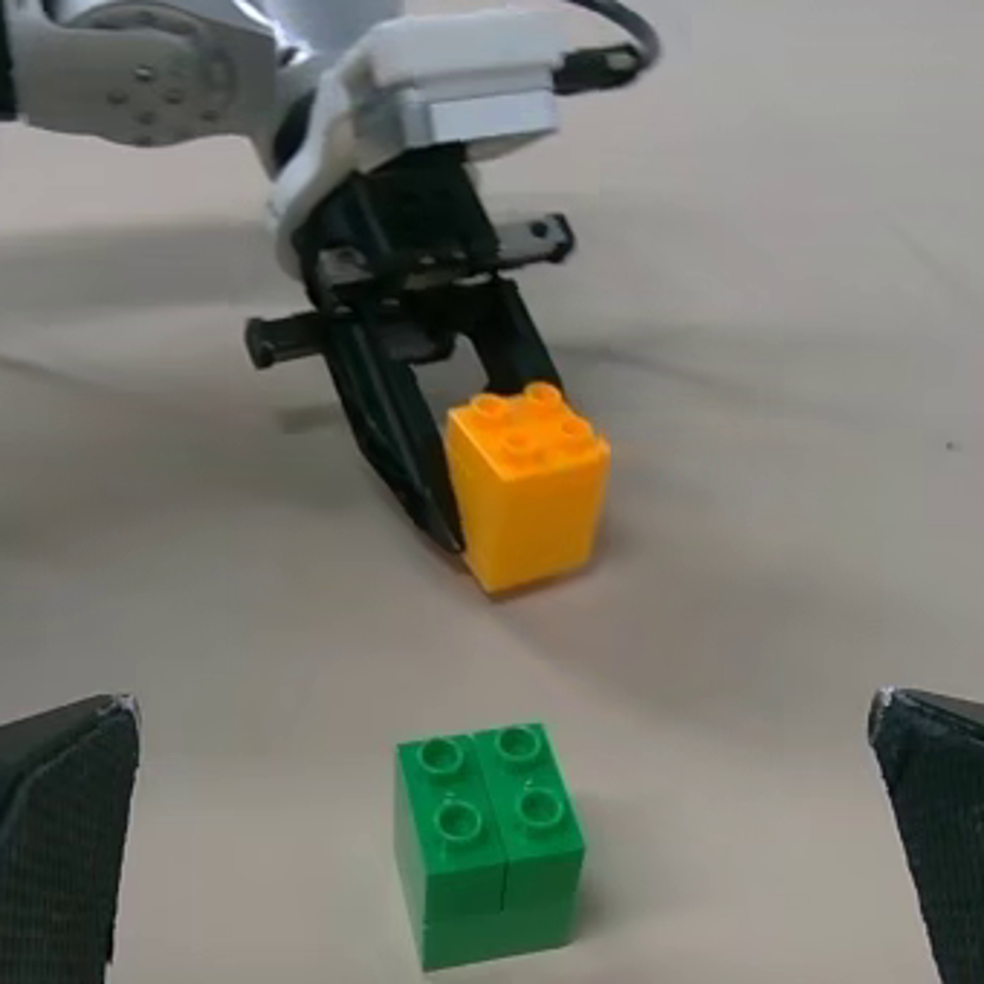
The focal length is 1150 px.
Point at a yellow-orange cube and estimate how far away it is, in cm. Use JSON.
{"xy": [525, 461], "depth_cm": 24.3}
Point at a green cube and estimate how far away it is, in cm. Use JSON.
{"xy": [525, 788], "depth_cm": 18.8}
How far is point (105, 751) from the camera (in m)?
0.093
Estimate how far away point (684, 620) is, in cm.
26.3
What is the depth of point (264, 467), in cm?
30.2
